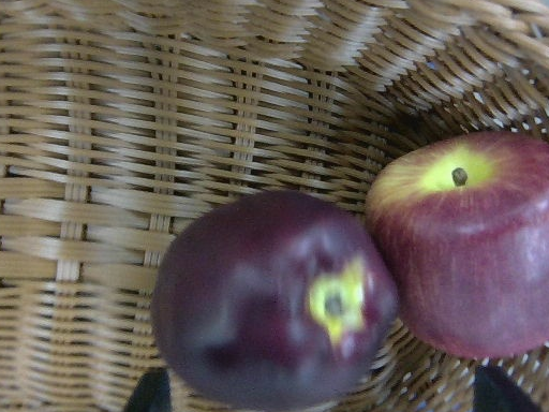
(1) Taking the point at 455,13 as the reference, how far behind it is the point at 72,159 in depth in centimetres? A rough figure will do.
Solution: 4 cm
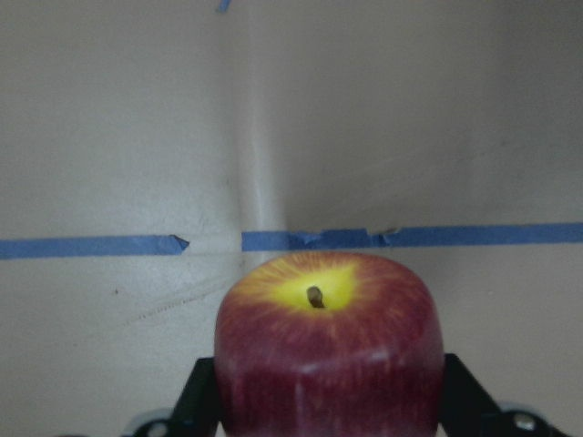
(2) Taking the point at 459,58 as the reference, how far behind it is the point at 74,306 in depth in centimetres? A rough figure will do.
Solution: 4 cm
